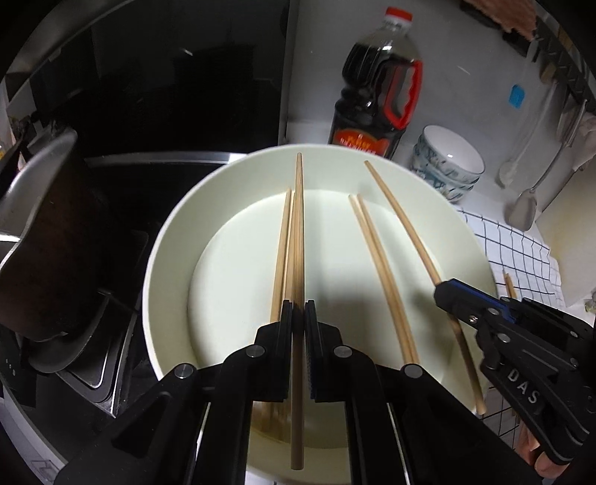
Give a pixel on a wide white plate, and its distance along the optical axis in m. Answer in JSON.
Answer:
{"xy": [171, 261], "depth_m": 0.158}

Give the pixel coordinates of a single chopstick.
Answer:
(299,224)

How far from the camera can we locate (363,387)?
0.060m

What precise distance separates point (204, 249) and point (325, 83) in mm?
304

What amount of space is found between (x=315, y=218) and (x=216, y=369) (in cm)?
19.3

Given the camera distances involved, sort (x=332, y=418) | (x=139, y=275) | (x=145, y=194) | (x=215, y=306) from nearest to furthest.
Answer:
(x=332, y=418) < (x=215, y=306) < (x=139, y=275) < (x=145, y=194)

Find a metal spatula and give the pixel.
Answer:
(523, 213)

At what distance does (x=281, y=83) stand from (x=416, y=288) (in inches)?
11.19

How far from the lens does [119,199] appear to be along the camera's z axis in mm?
269

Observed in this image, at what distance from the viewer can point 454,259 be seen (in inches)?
8.18

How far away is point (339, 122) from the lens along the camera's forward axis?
0.262 meters

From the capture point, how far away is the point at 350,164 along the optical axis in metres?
0.240

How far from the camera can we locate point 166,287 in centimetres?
14.8

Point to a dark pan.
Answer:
(41, 231)

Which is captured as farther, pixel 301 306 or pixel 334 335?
pixel 301 306

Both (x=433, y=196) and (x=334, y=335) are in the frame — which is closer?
(x=334, y=335)

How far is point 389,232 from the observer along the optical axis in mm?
245

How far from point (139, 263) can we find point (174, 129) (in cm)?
21.7

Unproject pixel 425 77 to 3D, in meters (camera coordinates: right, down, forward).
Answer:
(0.203, -0.274, 0.242)

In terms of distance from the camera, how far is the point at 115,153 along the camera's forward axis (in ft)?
1.035

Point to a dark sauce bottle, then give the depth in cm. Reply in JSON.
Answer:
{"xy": [376, 93], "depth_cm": 21.1}

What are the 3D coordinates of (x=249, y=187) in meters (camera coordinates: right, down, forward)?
(-0.050, -0.064, 0.226)
